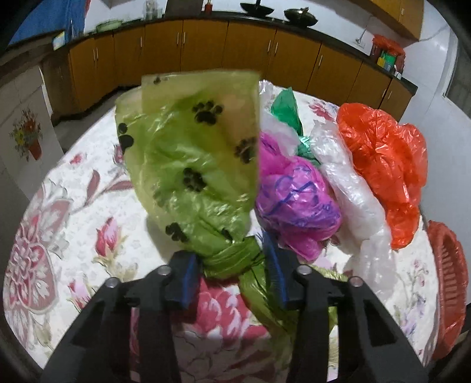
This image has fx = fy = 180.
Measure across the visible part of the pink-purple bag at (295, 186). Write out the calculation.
Physical size ≈ 6.2 cm
Edges: (264, 227), (312, 164)
Apparent size = √((312 − 264)² + (227 − 164)²) = 79 px
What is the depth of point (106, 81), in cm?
117.5
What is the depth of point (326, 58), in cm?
103.0
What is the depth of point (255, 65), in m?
1.214
